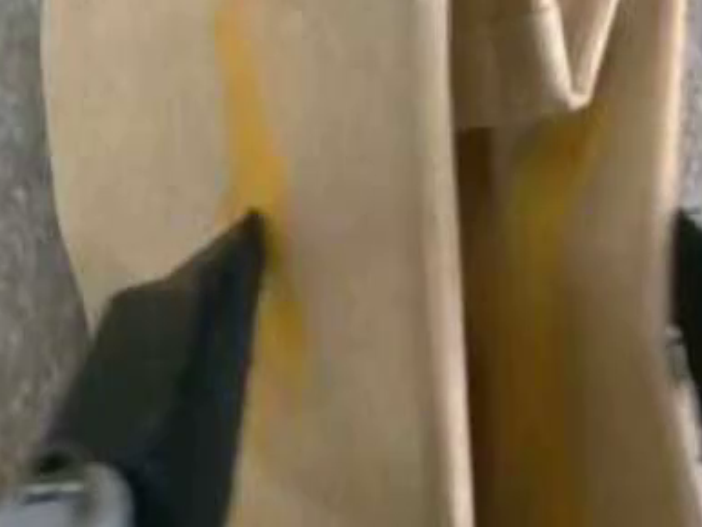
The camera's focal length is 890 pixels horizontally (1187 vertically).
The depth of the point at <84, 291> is 6 in.
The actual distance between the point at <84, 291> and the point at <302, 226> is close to 2 in.
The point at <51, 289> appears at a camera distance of 7 in.
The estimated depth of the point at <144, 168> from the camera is 6 in.
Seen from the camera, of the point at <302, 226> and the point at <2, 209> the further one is the point at <2, 209>.
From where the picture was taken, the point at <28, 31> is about 7 in away.
